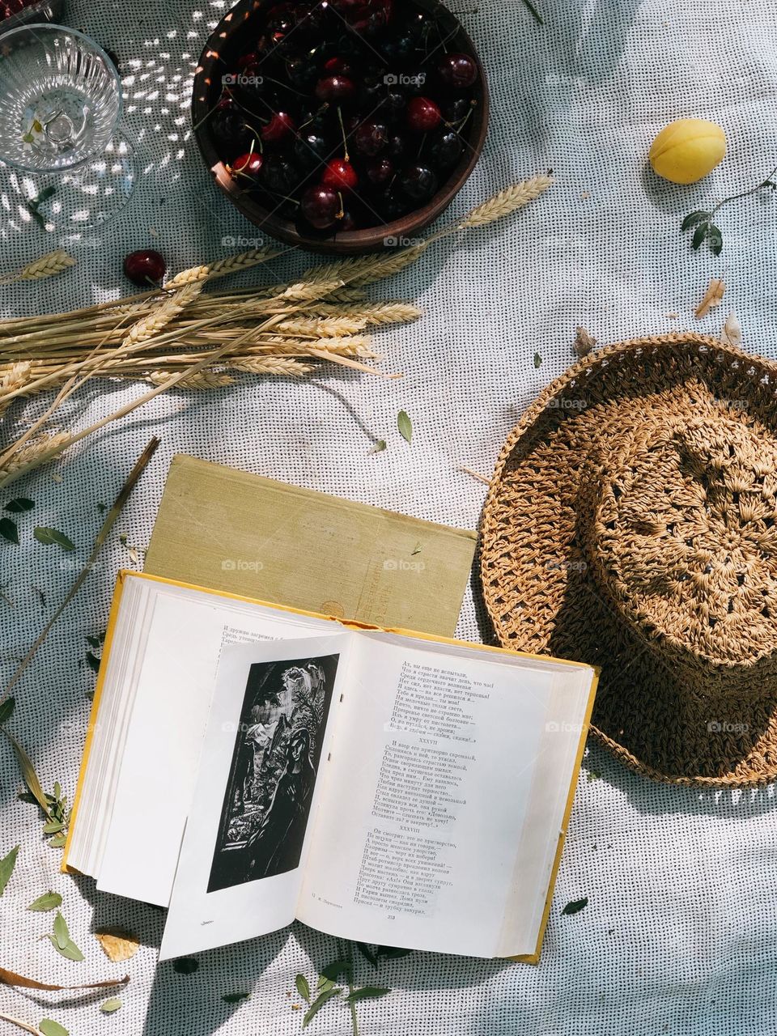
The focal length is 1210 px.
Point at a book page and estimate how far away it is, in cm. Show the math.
Pixel: (174, 726)
Edge pixels: (118, 894), (218, 596)
Size in pixels = sqrt((218 - 118)**2 + (894 - 596)**2) = 314 px
Actual size ~ 17.3 cm
Distance = focal length * actual size / size in pixels = 1210 * 17.3 / 314 = 66.7 cm
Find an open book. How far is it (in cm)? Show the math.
Pixel: (325, 775)
Edge pixels: (89, 742), (566, 813)
Size in pixels = sqrt((566 - 89)**2 + (813 - 742)**2) = 482 px
Actual size ~ 26.8 cm
Distance = focal length * actual size / size in pixels = 1210 * 26.8 / 482 = 67.3 cm
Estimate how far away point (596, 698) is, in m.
0.685
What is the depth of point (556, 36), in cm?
72.4
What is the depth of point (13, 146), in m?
0.689
